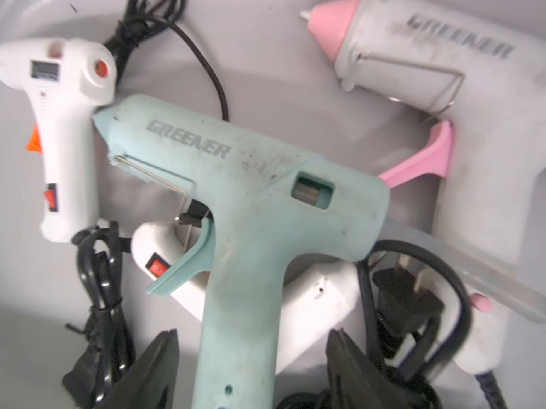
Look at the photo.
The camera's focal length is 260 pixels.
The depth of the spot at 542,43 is 5 in.
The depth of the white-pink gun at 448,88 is 5 in.
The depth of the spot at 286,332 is 5 in.
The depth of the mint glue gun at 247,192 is 5 in.
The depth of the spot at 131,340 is 6 in.
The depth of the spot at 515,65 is 5 in.
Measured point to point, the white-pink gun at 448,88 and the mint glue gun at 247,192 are 4 in apart.
